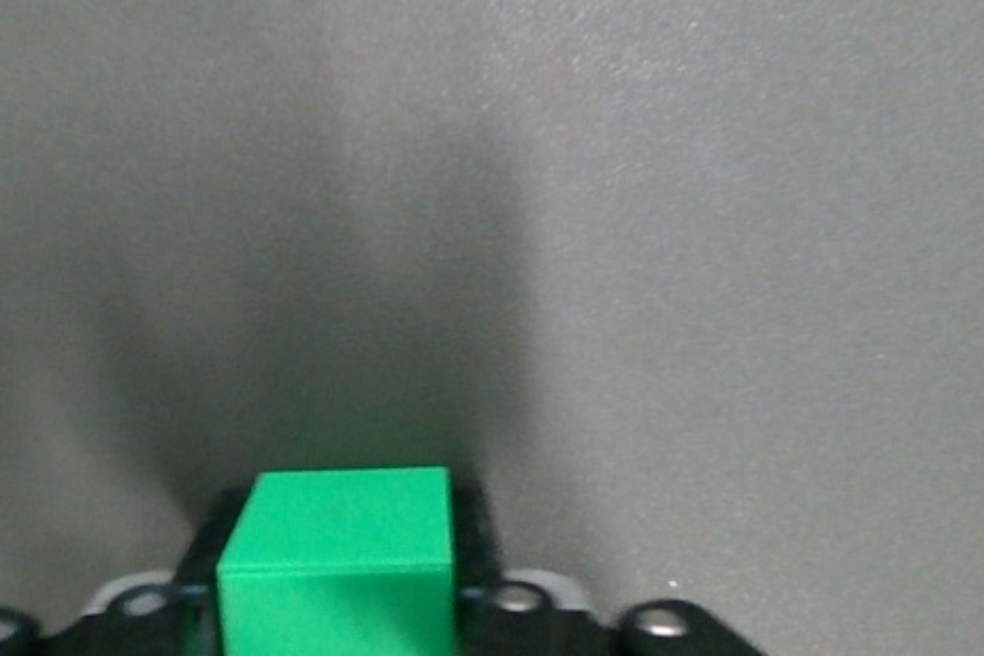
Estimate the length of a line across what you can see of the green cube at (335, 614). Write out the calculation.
Physical span ≈ 3.5 cm
Edge pixels: (220, 614), (454, 614)
Span in the image = 454 - 220 = 234 px
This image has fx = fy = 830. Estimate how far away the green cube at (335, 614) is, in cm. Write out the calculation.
Depth = focal length × physical span / span in the image = 830 × 3.5 / 234 = 12.4 cm
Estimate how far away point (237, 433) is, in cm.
15.3
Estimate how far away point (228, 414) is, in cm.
15.2
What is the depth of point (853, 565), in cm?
15.0
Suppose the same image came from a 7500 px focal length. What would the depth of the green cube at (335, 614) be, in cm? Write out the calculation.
Depth = focal length × physical span / span in the image = 7500 × 3.5 / 234 = 112.2 cm
